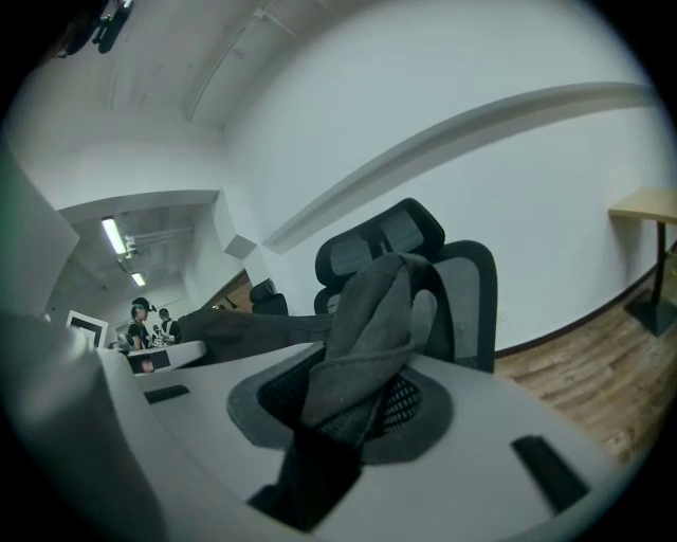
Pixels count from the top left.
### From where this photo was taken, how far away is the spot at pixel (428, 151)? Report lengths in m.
0.659 m.

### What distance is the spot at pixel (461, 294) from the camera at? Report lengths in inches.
12.0 in.

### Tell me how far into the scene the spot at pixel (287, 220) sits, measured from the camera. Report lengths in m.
1.056 m.

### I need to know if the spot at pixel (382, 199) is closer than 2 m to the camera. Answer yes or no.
Yes.

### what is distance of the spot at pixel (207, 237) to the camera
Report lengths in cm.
191.9 cm.

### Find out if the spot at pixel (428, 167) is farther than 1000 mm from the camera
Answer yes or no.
No.

